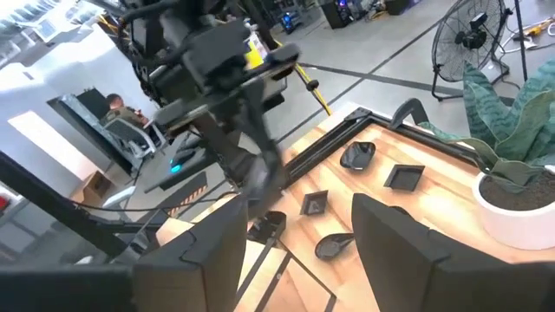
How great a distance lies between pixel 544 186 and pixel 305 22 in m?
6.741

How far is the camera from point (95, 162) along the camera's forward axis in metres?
5.047

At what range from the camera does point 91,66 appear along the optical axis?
4891 mm

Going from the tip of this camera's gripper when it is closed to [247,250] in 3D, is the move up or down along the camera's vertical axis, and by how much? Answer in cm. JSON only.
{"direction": "down", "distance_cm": 12.3}

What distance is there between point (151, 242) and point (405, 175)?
1.760ft

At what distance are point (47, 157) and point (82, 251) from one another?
14.124 feet

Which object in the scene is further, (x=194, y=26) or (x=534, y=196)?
(x=534, y=196)

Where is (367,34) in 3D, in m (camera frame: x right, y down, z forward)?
(1.305, -1.758, 3.966)

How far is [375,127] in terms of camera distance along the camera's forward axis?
2.432ft

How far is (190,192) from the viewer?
2966mm

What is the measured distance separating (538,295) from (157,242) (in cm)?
64.2

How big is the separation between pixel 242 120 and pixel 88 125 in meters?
5.588

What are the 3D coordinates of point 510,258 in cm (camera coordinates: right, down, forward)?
(30.9, 13.2, 36.5)

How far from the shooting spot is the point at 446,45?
6.013 ft

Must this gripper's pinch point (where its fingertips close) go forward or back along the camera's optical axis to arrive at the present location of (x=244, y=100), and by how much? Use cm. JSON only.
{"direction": "forward", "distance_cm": 20.5}

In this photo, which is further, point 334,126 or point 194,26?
point 334,126

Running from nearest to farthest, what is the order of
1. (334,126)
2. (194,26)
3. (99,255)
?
(194,26), (334,126), (99,255)

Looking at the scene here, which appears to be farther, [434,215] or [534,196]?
[434,215]

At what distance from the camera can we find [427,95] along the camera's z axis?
217.5 centimetres

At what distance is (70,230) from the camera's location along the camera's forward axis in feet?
2.068

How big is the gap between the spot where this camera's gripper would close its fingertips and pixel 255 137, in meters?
0.223

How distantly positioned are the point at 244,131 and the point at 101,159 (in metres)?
5.675

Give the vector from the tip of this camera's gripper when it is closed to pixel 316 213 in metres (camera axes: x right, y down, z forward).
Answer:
(0.081, 0.104, 0.511)

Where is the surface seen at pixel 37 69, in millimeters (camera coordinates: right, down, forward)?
(-3976, -1480, 4659)

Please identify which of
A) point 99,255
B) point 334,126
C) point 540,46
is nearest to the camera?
point 334,126

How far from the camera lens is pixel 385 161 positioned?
0.628 metres

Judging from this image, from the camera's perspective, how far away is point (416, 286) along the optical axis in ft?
0.218
